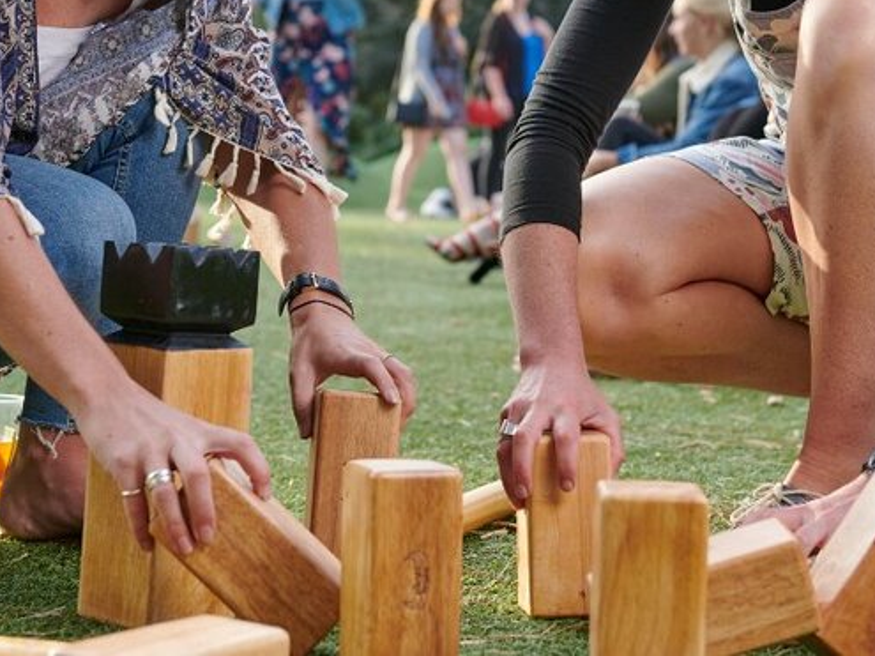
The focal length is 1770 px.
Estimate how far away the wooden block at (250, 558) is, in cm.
173.5
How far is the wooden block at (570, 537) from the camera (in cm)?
198.6
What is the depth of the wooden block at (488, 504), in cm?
245.9
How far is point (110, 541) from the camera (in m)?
1.875
